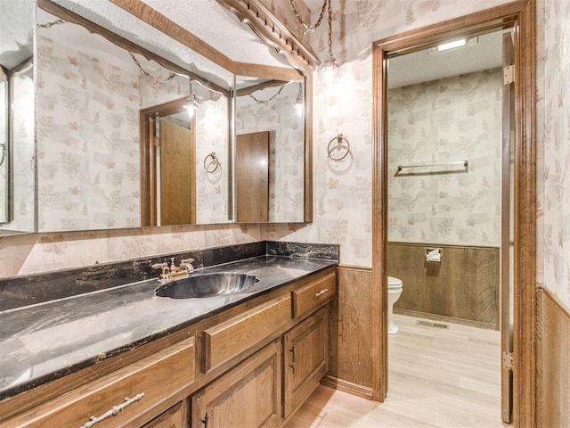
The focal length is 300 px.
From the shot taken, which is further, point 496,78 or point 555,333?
point 496,78

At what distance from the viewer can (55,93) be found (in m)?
1.16

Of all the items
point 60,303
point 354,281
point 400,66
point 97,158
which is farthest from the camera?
point 400,66

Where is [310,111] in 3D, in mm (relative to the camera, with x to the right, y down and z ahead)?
(179, -718, 2137)

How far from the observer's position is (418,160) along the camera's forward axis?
134 inches

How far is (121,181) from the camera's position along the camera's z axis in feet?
4.61

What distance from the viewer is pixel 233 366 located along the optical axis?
46.3 inches

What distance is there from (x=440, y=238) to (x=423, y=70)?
1.75 meters

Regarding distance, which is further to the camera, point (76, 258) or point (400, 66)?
point (400, 66)

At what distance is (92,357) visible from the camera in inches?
27.7

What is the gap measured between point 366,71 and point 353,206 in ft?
2.85

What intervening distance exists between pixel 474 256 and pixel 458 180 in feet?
2.61

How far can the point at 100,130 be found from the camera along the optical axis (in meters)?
1.31

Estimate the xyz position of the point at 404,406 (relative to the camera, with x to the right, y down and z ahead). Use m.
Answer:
(0.73, 1.17, 1.85)

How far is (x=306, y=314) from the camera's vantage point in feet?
5.53

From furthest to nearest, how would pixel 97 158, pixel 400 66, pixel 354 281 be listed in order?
pixel 400 66
pixel 354 281
pixel 97 158

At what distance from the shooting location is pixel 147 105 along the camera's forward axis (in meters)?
1.50

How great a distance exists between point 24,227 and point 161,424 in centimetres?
84

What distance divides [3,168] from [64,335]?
2.15 feet

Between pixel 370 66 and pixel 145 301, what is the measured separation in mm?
1842

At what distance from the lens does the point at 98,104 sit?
130cm

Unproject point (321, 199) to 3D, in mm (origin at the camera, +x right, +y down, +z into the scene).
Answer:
(258, -102, 2113)

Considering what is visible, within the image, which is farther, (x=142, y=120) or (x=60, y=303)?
(x=142, y=120)
